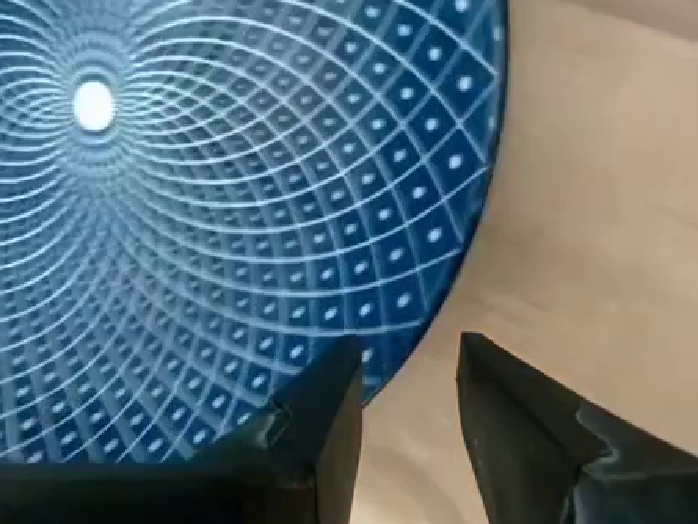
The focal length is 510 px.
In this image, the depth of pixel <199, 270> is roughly 14.2 centimetres.
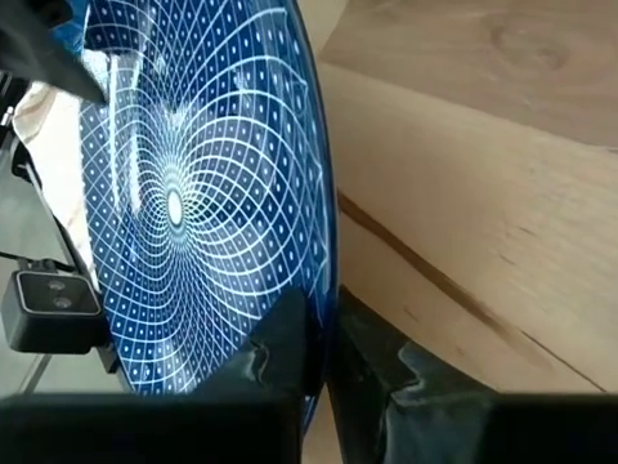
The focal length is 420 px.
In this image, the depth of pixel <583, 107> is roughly 12.5 centimetres.
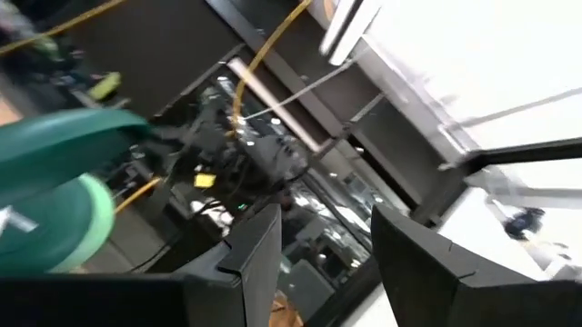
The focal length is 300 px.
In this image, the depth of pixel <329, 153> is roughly 359.9 centimetres.
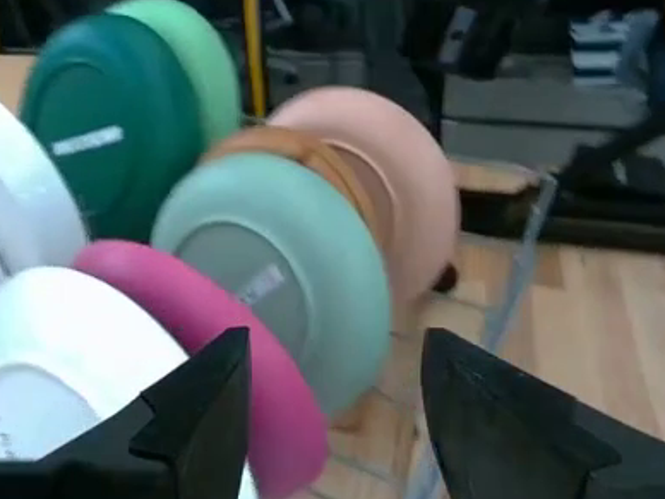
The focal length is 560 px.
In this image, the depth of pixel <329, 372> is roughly 35.6 centimetres.
